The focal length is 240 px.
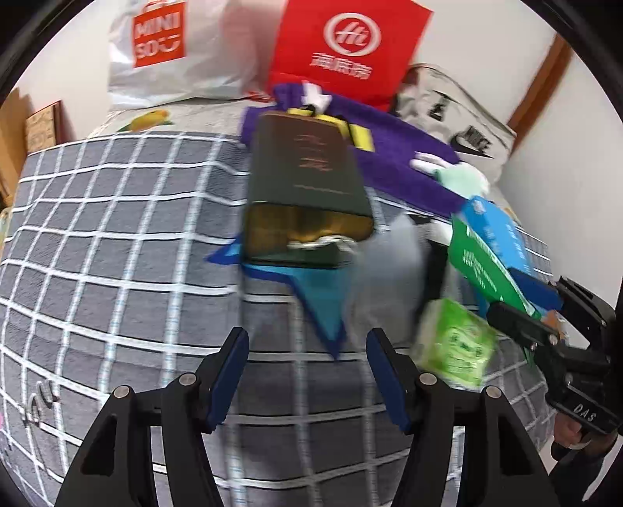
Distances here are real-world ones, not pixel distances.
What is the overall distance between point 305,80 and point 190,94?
189mm

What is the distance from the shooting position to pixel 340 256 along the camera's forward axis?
0.556 ft

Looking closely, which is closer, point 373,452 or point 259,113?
point 373,452

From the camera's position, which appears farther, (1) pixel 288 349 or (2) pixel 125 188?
(2) pixel 125 188

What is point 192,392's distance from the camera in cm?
6.6

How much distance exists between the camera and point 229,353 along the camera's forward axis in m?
0.090

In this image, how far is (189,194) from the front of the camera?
0.171 m

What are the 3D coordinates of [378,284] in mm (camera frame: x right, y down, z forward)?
(56, 11, 183)

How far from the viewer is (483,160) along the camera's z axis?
1.249ft

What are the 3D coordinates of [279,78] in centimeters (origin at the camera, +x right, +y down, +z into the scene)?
(-4.7, -32.5, 30.6)

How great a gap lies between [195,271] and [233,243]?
35 mm

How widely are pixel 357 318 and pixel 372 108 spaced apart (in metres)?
0.366

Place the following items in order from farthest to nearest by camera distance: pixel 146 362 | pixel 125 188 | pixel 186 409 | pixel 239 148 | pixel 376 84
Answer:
pixel 376 84 → pixel 239 148 → pixel 125 188 → pixel 146 362 → pixel 186 409

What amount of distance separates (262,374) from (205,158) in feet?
0.615

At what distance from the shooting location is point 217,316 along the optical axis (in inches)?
5.34

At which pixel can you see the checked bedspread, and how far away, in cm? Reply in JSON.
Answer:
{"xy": [116, 233], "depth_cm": 14.2}

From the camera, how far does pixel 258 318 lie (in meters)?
0.145

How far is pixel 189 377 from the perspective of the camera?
0.072 metres
